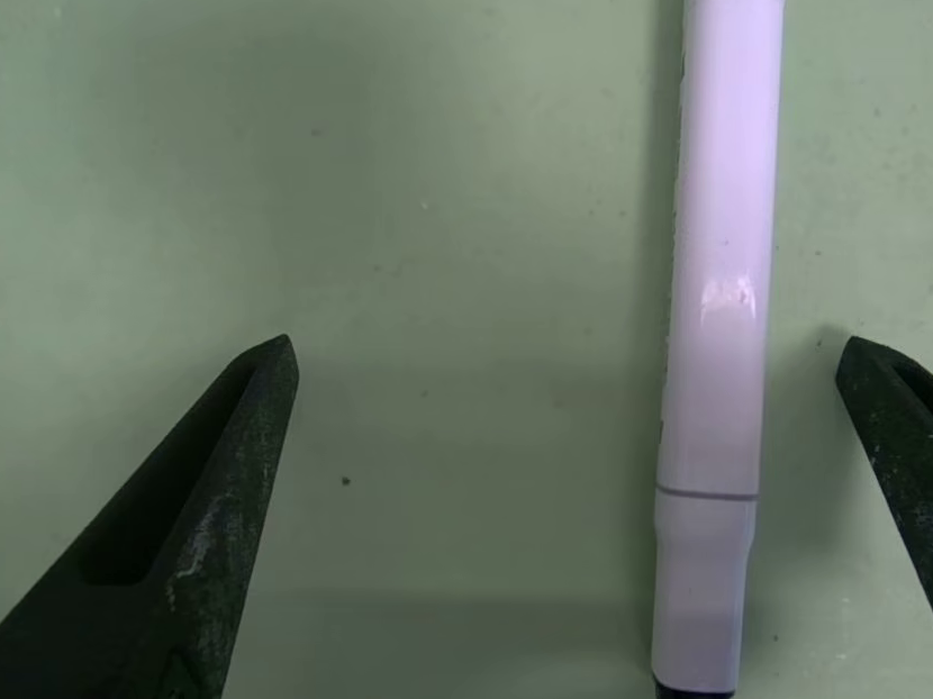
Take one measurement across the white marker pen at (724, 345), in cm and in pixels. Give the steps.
Physical size ≈ 1.6 cm
Opposite edges: (668, 342), (766, 348)
Apparent size = sqrt((766 - 668)^2 + (348 - 342)^2) = 98 px
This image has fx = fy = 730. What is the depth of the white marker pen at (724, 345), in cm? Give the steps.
Distance = focal length * physical size / apparent size = 730 * 1.6 / 98 = 11.9 cm
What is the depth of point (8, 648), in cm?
6.6
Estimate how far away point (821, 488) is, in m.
0.133
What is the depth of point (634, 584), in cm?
13.4
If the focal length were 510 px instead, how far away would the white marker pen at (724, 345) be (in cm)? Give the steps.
Distance = focal length * physical size / apparent size = 510 * 1.6 / 98 = 8.3 cm
